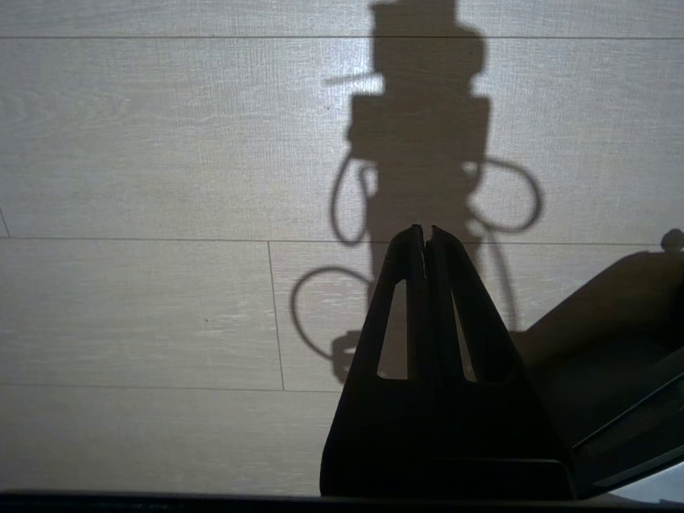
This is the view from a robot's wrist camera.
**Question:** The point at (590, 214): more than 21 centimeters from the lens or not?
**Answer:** Yes

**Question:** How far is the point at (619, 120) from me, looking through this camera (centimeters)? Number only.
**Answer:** 41.1

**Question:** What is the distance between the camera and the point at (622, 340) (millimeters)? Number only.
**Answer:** 467

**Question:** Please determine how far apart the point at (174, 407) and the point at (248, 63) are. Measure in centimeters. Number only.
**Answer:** 41.3

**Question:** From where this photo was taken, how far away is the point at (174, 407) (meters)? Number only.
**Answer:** 0.592

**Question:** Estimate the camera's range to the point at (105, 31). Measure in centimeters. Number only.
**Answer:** 43.7

